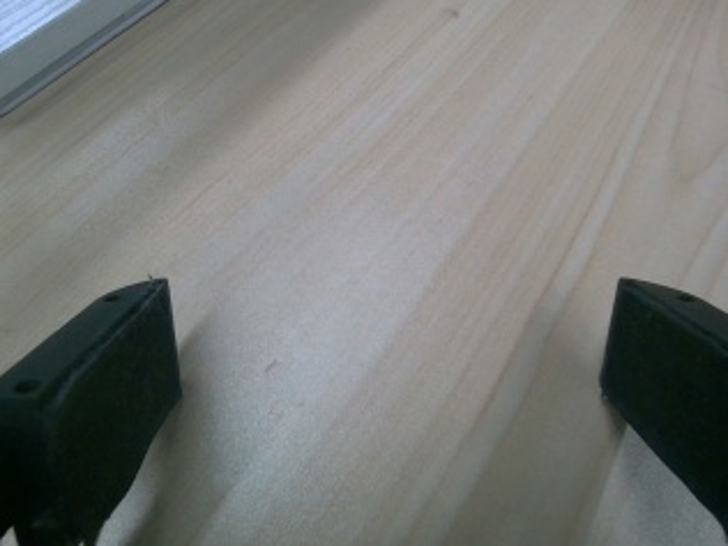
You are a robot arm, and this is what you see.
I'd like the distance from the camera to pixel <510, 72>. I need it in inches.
approximately 6.2 inches
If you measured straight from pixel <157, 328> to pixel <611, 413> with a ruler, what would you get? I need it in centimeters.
approximately 9.3 centimeters
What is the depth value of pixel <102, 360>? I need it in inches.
approximately 2.6 inches
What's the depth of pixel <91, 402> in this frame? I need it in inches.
approximately 2.5 inches
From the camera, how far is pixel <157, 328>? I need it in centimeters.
approximately 8.3 centimeters
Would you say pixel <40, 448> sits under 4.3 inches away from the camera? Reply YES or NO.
YES
